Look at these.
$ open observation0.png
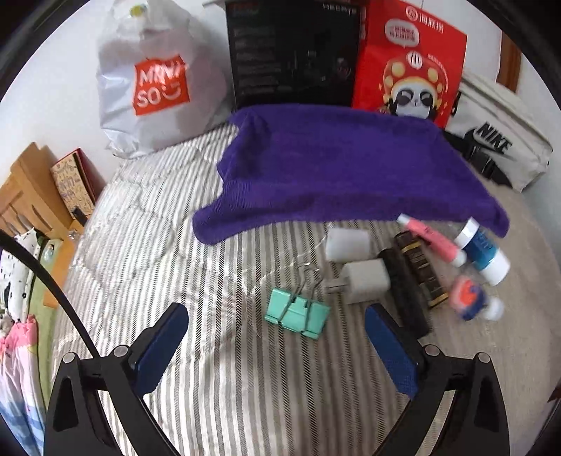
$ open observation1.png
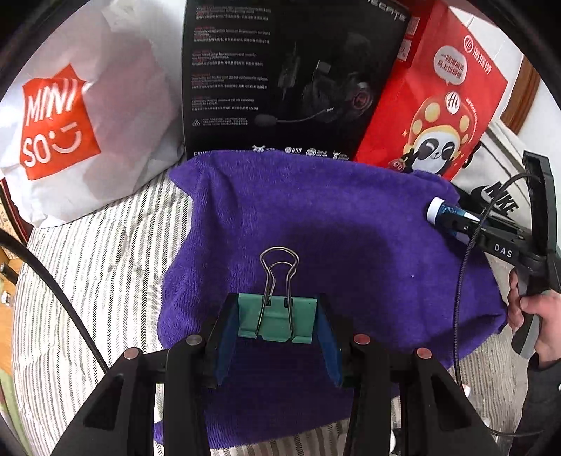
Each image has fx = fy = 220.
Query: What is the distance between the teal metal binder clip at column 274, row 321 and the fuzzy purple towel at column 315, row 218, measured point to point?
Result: 11.8 cm
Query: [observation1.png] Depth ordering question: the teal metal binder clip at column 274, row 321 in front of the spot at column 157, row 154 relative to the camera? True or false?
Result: true
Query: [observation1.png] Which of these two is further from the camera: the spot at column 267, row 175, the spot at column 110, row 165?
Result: the spot at column 267, row 175
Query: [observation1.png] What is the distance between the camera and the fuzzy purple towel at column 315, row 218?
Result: 19.9 cm
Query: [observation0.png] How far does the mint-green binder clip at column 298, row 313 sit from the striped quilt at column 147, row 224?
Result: 19.0 cm
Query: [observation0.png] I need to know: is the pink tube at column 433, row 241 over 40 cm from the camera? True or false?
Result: false
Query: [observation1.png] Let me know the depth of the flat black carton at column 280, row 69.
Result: 14.8 cm
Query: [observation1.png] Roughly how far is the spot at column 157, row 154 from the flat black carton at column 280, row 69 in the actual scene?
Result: 14.6 cm
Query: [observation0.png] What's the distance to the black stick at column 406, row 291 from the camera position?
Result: 14.8 cm
